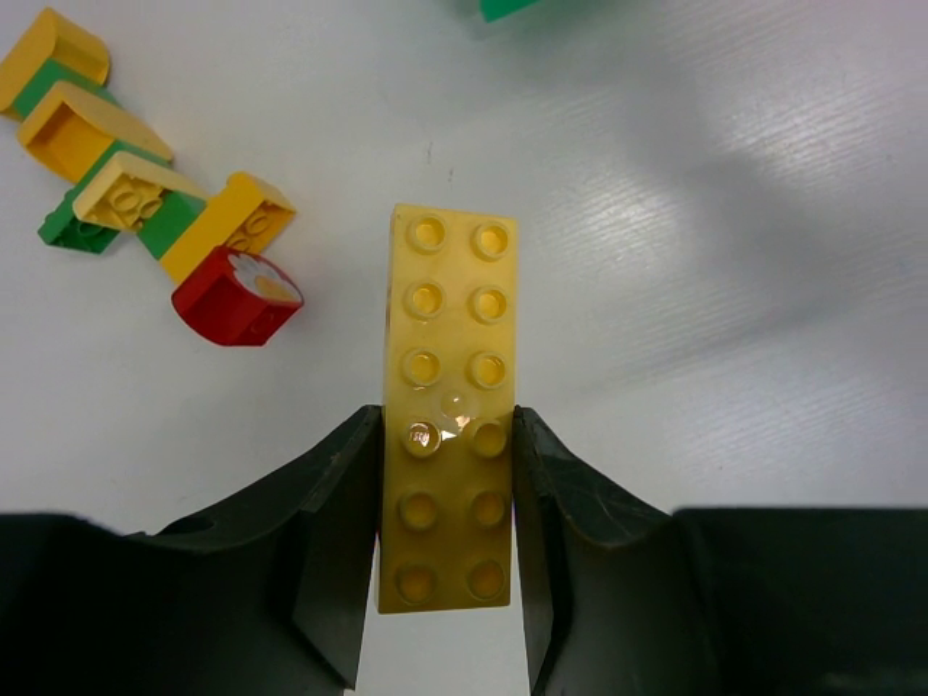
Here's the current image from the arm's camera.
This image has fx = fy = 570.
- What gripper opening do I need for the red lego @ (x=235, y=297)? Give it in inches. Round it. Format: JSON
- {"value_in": 2}
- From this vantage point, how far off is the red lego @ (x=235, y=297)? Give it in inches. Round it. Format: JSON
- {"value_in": 10}
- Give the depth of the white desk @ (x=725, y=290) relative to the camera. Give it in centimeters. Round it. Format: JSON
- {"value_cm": 31}
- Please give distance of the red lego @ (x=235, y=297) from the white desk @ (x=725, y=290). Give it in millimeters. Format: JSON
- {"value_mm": 254}
